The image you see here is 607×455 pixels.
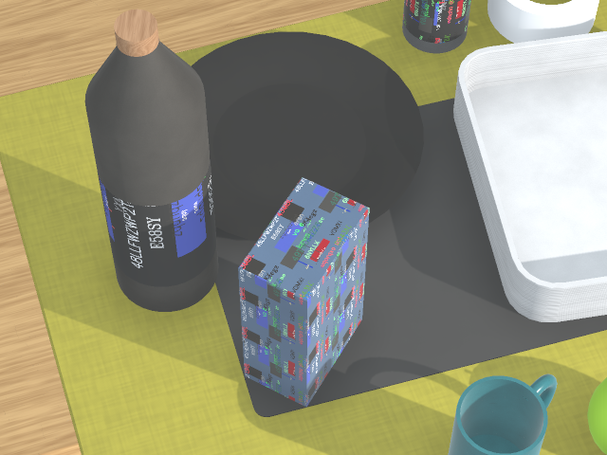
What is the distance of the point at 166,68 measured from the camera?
1.095 metres

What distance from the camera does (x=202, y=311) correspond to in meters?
1.304

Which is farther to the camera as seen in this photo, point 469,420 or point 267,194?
point 267,194

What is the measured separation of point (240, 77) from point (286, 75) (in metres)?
0.044

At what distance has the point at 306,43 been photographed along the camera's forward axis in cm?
145.0

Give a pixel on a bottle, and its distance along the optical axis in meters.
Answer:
[154,168], 1.135 meters

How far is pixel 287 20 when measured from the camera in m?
2.711

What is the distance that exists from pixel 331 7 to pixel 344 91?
4.350 feet

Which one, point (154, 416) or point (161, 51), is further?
point (154, 416)

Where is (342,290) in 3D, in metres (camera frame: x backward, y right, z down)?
(-1.196, 0.031, 0.049)

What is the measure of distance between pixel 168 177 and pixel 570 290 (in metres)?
0.348

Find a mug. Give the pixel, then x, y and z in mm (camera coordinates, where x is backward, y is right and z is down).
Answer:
[502, 416], at (-1207, 155, 148)

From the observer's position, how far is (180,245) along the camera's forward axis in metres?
1.227

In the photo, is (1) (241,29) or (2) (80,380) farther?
(1) (241,29)

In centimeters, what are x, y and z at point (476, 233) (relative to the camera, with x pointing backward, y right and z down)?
(-134.8, 15.1, 0.5)

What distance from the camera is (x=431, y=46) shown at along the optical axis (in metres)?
1.459

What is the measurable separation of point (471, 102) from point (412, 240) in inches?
6.42

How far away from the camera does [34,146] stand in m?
1.403

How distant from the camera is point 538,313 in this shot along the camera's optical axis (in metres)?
1.288
